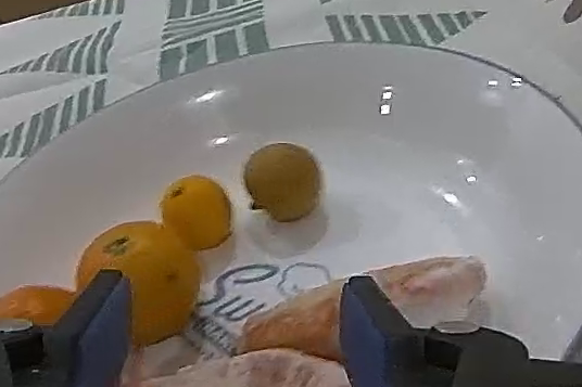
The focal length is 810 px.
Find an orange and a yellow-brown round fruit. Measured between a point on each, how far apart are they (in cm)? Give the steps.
Orange: pixel (151, 254), depth ≈ 23.6 cm
Yellow-brown round fruit: pixel (283, 181), depth ≈ 26.7 cm
Difference across the image ≈ 4.5 cm
Depth difference = 26.7 − 23.6 = 3.1 cm
Total distance = √(difference across the image² + depth difference²) = √(4.5² + 3.1²) = 5.5 cm
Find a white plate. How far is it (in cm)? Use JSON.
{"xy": [440, 151], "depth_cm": 26.6}
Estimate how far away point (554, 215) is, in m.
0.210
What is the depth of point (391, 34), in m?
0.378
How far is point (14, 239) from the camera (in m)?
0.273
